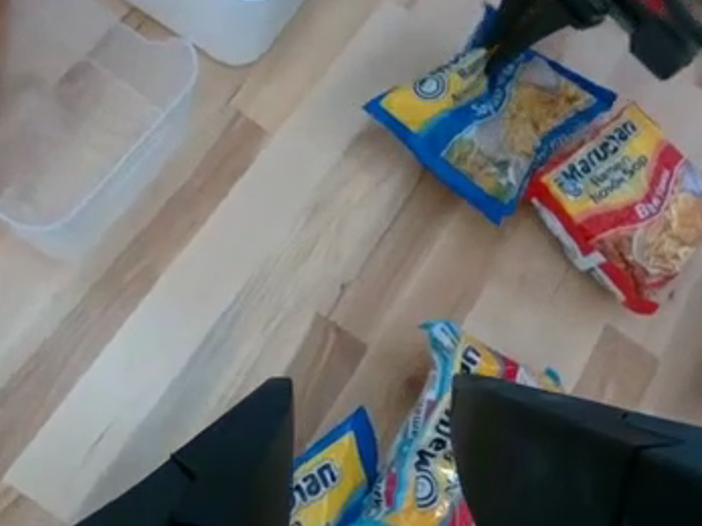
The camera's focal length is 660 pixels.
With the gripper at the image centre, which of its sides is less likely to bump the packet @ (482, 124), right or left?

left

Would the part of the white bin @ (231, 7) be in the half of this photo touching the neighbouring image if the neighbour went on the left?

yes

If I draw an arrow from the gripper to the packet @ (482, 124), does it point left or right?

right

